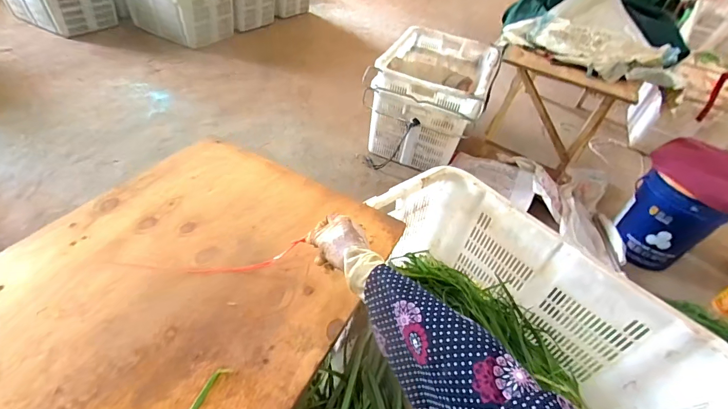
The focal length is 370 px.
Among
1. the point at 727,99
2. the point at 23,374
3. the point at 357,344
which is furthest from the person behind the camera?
the point at 727,99

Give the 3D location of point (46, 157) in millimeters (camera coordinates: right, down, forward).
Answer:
(-1352, -199, 1559)

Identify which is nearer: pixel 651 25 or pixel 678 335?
pixel 678 335

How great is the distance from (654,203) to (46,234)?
1.814 metres

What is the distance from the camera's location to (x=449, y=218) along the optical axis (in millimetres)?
989

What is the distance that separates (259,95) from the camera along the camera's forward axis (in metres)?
2.183

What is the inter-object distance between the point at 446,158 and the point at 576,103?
1.338 meters

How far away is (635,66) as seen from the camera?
1.279 metres

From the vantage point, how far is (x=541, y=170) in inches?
64.28

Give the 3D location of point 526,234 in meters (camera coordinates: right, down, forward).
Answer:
(0.355, 0.065, 0.827)

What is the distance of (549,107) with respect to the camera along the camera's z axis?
237.0 centimetres

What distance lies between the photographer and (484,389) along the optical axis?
311mm

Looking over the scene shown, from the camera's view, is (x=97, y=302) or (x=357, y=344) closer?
(x=97, y=302)

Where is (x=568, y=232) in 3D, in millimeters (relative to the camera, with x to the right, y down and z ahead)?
(869, 120, 1607)

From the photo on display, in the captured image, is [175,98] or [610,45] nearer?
[610,45]

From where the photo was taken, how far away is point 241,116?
1.977 meters

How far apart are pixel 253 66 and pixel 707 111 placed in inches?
99.82

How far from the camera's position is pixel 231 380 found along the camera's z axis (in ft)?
1.397

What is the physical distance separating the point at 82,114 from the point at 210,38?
1.070 metres

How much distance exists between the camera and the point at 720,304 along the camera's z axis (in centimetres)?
144.8

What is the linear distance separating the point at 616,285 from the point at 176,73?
240.4 centimetres

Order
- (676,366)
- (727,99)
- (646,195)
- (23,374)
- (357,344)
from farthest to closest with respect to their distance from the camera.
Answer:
(727,99)
(646,195)
(676,366)
(357,344)
(23,374)

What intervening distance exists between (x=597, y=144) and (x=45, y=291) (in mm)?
2688
